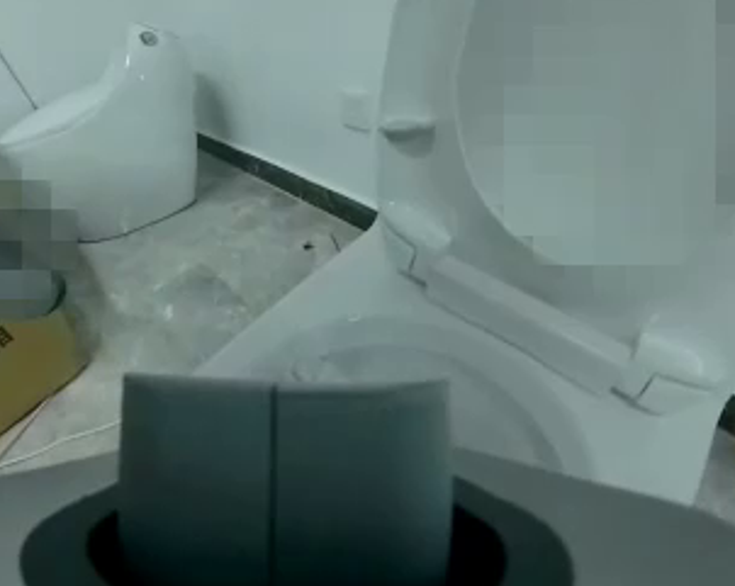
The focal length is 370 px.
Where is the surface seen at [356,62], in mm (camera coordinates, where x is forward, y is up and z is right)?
(686, 488, -11)

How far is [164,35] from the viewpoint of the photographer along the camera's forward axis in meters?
0.762

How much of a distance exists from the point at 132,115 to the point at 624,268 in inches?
42.23

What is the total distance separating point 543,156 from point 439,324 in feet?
0.540

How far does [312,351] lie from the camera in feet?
1.060

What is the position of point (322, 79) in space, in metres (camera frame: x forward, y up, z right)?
(0.775, 0.508, -0.096)

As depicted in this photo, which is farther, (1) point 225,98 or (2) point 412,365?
(1) point 225,98

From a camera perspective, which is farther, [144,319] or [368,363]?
[144,319]

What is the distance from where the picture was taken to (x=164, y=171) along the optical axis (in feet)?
3.114

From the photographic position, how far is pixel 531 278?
0.905 feet

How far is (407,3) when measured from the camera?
0.795 feet

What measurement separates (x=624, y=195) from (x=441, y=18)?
0.622 feet

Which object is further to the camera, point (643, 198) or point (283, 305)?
point (283, 305)

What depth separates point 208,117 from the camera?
1222 mm

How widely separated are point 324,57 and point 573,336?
772 mm

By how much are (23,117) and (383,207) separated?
1616mm

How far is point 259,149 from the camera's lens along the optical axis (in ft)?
3.691

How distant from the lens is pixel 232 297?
2.763 feet

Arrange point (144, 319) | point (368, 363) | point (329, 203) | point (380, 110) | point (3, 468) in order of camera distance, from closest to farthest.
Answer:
point (380, 110) → point (368, 363) → point (3, 468) → point (144, 319) → point (329, 203)

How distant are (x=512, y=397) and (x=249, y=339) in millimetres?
233

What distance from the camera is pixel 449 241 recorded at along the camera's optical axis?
1.052 feet

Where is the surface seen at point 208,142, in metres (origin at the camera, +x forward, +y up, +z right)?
(1.317, 0.614, -0.644)

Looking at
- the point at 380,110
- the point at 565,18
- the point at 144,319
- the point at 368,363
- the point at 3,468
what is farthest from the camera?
the point at 144,319
